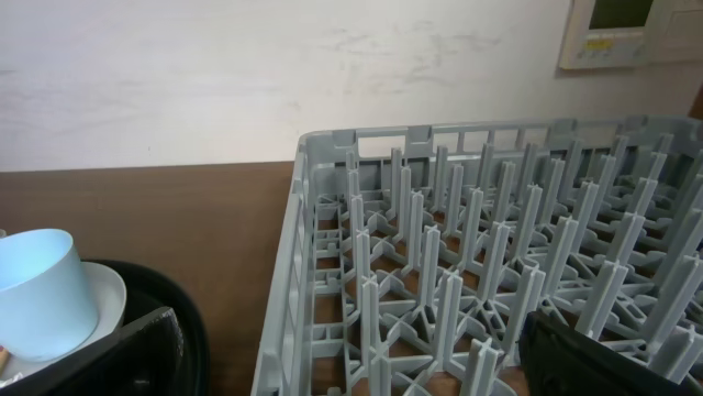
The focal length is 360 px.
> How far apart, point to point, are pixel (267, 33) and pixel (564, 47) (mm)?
About 454 millimetres.
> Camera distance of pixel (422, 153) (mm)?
About 463 millimetres.
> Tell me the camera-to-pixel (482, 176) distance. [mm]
About 442 millimetres.
